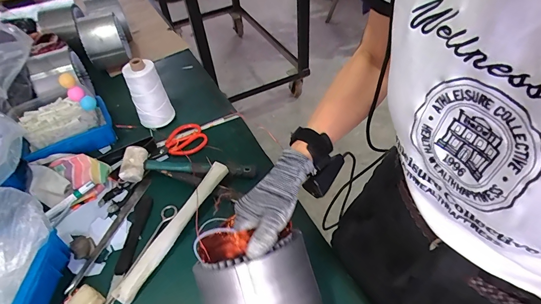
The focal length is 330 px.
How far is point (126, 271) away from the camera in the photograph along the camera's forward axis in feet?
1.90

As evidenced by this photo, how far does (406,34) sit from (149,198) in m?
0.58

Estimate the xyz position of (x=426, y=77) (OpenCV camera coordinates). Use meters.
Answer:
(0.116, -0.055, 0.242)

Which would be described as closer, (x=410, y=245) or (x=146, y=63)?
(x=410, y=245)

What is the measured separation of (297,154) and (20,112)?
67.9 centimetres

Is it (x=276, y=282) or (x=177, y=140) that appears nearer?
(x=276, y=282)

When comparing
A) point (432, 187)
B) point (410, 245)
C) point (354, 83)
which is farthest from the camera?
point (354, 83)

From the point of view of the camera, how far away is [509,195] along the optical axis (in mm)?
208

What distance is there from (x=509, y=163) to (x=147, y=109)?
72.0cm

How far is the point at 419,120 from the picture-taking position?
0.839 feet

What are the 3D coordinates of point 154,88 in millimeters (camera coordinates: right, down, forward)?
(-271, -148, 759)

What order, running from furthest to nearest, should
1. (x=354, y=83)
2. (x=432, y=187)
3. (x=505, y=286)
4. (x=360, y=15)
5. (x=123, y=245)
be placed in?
(x=360, y=15) → (x=123, y=245) → (x=354, y=83) → (x=505, y=286) → (x=432, y=187)

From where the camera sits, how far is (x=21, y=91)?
70.5 cm

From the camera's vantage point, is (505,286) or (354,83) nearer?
(505,286)

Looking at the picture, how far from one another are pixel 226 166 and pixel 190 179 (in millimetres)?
85

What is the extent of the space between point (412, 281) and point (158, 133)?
62.5 cm

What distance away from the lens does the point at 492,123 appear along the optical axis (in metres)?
0.21

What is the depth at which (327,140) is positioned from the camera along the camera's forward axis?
439mm

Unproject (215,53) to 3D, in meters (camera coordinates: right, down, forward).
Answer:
(-0.390, -0.704, 2.321)

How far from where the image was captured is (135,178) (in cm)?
68.4

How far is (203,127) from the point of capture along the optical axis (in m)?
0.81

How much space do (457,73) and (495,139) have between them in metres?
0.05

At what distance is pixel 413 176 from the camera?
294 millimetres
